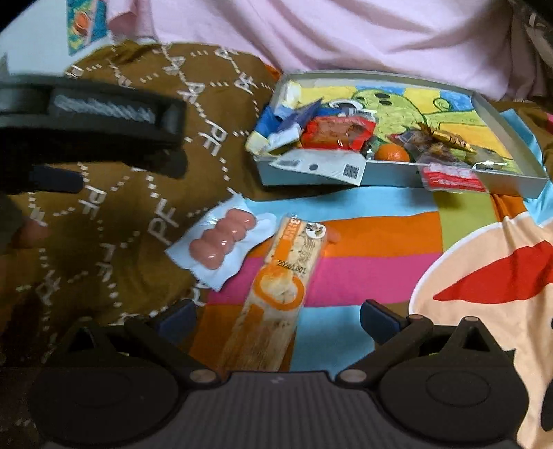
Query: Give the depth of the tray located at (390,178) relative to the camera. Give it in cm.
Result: Around 22.0 cm.
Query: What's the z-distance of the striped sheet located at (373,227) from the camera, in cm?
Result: Somewhere near 20.9 cm.
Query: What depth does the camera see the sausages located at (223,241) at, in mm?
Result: It's roughly 202 mm from the lens.
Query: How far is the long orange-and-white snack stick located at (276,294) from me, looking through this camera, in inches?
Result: The camera is 6.2 in from the long orange-and-white snack stick located at (276,294).
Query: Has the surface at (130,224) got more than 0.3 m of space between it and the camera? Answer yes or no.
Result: no
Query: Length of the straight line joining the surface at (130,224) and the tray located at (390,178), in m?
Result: Close to 0.236 m.
